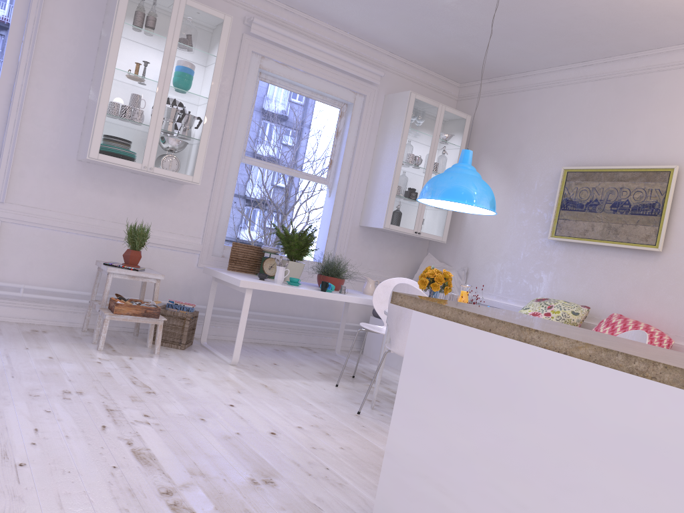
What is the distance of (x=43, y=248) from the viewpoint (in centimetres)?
434

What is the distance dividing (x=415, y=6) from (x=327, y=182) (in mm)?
1825

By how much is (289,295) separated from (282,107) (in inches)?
68.2

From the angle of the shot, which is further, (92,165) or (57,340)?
(92,165)

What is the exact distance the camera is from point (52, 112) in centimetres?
427

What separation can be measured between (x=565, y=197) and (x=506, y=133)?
1046mm

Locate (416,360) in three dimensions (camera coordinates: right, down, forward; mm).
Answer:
(254, 355, 2023)

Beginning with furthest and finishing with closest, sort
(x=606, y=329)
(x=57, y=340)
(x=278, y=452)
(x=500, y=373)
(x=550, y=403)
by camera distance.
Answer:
(x=606, y=329) > (x=57, y=340) > (x=278, y=452) > (x=500, y=373) > (x=550, y=403)

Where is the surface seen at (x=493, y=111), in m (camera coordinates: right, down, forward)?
(1.51, -1.44, 5.91)

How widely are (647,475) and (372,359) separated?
4.36m

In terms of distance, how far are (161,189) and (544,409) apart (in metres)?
3.86

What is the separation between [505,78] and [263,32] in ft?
7.82

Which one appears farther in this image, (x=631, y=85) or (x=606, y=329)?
(x=631, y=85)

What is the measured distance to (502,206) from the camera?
5614 mm

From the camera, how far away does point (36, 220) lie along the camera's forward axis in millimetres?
4270

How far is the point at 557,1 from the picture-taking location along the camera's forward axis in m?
4.09

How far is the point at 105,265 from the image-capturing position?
4.12 meters

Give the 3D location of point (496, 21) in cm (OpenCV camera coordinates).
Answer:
(120, -182, 459)

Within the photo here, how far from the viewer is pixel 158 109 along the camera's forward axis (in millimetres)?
4285

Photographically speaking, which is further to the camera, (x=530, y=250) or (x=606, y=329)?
(x=530, y=250)

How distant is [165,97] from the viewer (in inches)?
169

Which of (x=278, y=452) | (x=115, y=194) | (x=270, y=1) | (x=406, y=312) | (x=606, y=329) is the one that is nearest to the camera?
(x=278, y=452)

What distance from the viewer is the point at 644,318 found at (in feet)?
14.2
